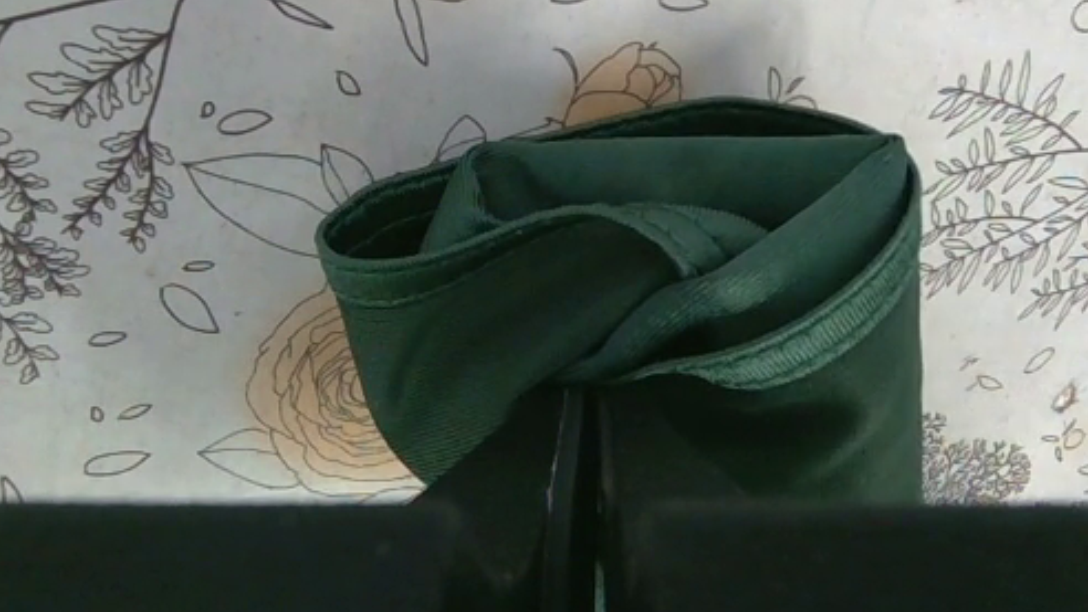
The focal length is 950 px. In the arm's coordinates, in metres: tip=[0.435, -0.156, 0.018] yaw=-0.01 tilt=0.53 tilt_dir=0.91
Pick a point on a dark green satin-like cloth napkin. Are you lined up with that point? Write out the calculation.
Dark green satin-like cloth napkin: at (657, 257)
Going straight down, the gripper lands at: (579, 334)
Offset right in the image ≈ 0.000 m
Offset up in the image ≈ 0.030 m
Image right, in the arm's axes = (cos(yaw), sin(yaw)) = (cos(-0.01), sin(-0.01)) = (1.000, -0.010)
Image up, in the arm's axes = (-sin(yaw), cos(yaw)) = (0.010, 1.000)
Move = offset right × image right + offset up × image up = 0.000 × (1.000, -0.010) + 0.030 × (0.010, 1.000) = (0.000, 0.030) m
New position = tip + move = (0.435, -0.156) + (0.000, 0.030) = (0.435, -0.126) m
Length of the move = √(0.000² + 0.030²) = 0.030 m
Lined up (within 0.02 m)? 0.030 ≥ 0.02, so no
